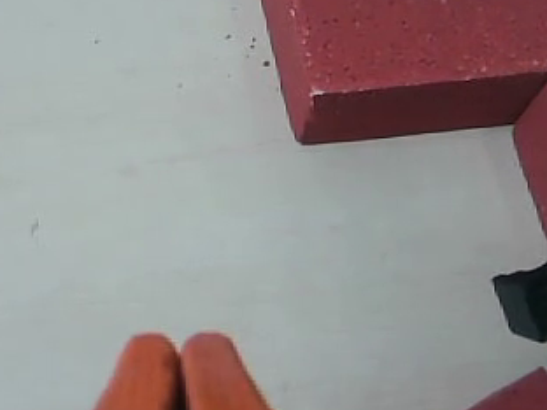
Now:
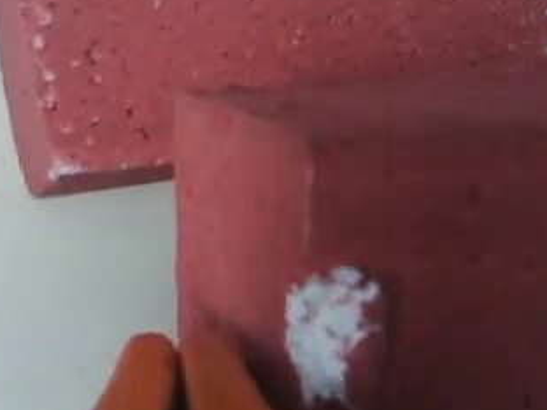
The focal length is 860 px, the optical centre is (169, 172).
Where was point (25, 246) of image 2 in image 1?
[296, 162]
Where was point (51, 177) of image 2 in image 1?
[310, 96]
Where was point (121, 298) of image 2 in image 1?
[348, 190]
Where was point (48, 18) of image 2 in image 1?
[307, 32]
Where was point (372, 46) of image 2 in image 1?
[469, 41]
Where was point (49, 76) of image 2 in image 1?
[308, 54]
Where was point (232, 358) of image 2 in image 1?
on the gripper
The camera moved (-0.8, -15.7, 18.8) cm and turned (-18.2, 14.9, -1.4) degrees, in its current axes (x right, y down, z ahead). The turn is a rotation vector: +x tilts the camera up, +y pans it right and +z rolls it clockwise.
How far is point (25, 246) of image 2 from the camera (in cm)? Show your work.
Same point in image 1: (296, 162)
Lens distortion: small
Corrected for the turn = (296, 162) rotated by (18.2, -14.9, 1.4) degrees = (74, -122)
Shift in y = -122 - 246 = -368 px
Pixels from centre = -122 - 172 = -294 px
Depth = (focal length * move down - pixels from centre * move ahead) / shift = (860 * (-15.7) - (-294) * 18.8) / (-368) = (-13502 - (-5527.2)) / (-368) = -7974.8 / (-368) = 21.7 cm
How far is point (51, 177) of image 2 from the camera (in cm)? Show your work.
Same point in image 1: (310, 96)
Lens distortion: small
Corrected for the turn = (310, 96) rotated by (18.2, -14.9, 1.4) degrees = (91, -196)
Shift in y = -196 - 177 = -373 px
Pixels from centre = -196 - 172 = -368 px
Depth = (focal length * move down - pixels from centre * move ahead) / shift = (860 * (-15.7) - (-368) * 18.8) / (-373) = (-13502 - (-6918.4)) / (-373) = -6583.6 / (-373) = 17.7 cm
